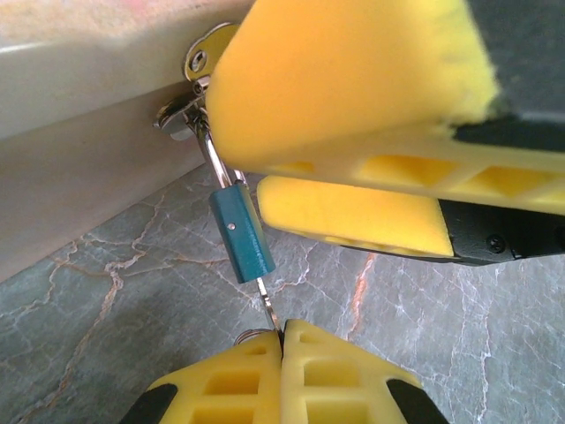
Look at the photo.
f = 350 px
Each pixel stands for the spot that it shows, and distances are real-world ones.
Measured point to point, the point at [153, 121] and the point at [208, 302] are 7 cm apart.
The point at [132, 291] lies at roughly 12 cm from the camera.
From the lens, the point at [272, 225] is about 11 cm away.
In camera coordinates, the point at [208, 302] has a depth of 13 cm.
